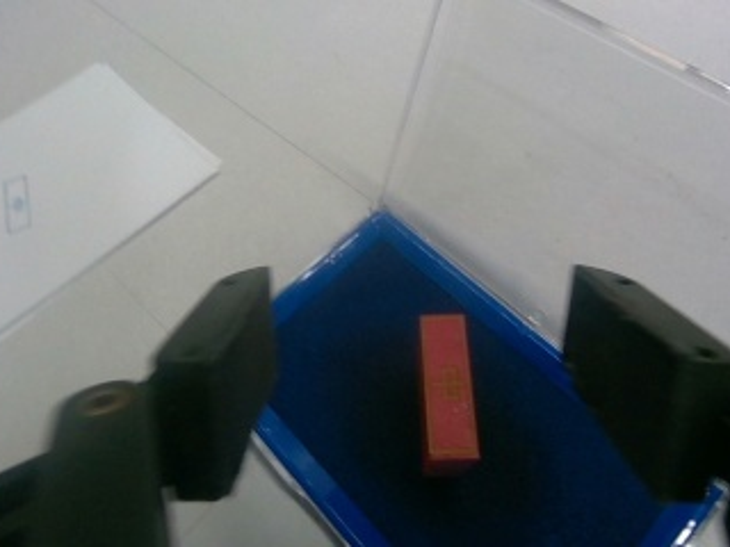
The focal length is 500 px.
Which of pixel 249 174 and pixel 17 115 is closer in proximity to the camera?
pixel 249 174

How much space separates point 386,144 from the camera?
0.216 meters

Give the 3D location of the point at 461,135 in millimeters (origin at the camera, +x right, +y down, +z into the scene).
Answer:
(42, -60, 214)

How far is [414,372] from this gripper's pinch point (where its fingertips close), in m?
0.047

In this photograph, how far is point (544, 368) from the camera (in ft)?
0.488

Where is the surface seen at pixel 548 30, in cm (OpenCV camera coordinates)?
(9.0, -11.9, 24.0)

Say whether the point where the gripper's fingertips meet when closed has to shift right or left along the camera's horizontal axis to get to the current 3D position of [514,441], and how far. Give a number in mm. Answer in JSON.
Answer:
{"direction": "right", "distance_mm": 32}

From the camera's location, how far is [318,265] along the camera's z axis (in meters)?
0.171

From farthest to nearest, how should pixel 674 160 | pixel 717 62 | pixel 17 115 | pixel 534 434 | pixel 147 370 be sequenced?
pixel 17 115, pixel 717 62, pixel 674 160, pixel 147 370, pixel 534 434

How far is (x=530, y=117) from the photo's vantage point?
0.215 m

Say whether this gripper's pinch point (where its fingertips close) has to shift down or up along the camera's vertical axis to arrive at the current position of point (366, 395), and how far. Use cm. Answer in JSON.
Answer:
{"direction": "down", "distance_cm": 3.1}

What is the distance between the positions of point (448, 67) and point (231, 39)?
11.3 centimetres

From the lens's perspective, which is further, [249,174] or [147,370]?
[249,174]

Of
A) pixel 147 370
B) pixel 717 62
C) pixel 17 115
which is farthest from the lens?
pixel 17 115

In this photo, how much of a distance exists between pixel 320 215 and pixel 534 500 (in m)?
0.127

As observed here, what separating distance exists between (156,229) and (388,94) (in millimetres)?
119

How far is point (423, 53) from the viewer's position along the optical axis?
240mm

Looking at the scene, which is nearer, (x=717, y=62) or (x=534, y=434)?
(x=534, y=434)

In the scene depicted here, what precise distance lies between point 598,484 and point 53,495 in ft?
0.430

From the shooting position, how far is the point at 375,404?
149 mm

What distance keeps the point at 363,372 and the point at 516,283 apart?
0.067 m

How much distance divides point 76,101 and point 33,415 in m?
0.155

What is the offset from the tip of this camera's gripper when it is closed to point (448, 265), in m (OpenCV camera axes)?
(0.017, -0.009, 0.055)

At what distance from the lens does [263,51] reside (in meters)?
0.251

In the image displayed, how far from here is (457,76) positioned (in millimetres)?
231

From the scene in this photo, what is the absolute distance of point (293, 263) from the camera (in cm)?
19.3

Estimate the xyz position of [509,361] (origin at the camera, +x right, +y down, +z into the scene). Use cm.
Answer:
(4.4, 2.7, 15.1)
